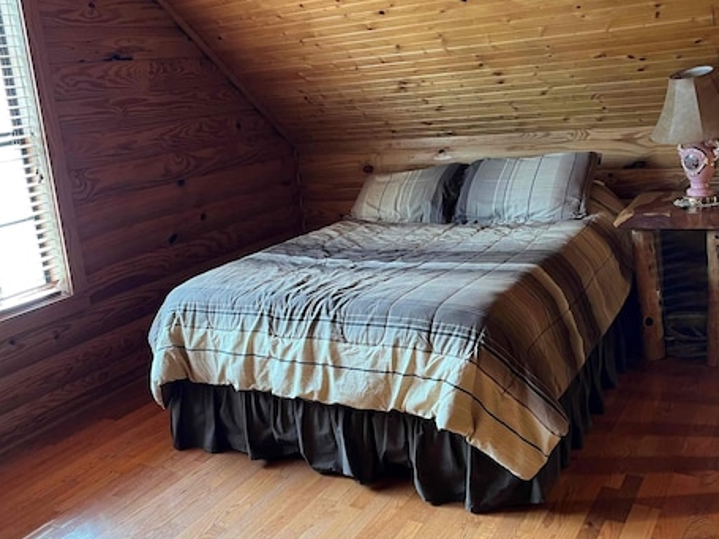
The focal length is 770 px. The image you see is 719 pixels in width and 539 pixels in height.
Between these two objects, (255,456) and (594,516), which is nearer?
(594,516)

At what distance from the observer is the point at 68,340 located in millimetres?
3246

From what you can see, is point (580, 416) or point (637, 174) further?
point (637, 174)

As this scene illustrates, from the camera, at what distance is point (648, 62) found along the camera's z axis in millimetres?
3206

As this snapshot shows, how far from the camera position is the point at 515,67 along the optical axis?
134 inches

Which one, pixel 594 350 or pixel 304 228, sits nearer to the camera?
pixel 594 350

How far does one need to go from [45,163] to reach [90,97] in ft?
1.25

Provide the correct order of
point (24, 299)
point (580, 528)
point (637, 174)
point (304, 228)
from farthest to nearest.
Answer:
point (304, 228) > point (637, 174) > point (24, 299) > point (580, 528)

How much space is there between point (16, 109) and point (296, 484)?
1856mm

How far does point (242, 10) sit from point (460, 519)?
7.95 ft

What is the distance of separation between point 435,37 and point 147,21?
4.47 ft

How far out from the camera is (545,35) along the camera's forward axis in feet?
10.4

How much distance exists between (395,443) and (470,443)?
0.99ft

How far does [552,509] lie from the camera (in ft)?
7.48

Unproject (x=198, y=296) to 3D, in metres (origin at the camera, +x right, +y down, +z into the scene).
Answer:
(-0.59, 0.10, 2.78)

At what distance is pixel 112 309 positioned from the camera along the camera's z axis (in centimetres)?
346

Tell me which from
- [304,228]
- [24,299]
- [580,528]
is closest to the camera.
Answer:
[580,528]

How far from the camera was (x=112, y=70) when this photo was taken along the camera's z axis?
337 centimetres

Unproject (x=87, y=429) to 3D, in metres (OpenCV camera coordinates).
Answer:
(-1.12, 0.66, 3.14)

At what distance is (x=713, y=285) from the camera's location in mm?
3065

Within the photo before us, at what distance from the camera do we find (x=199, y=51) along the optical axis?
3.87 metres

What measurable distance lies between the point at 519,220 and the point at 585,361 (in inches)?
38.7

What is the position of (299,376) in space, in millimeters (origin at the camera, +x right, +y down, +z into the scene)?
(-199, 353, 2528)
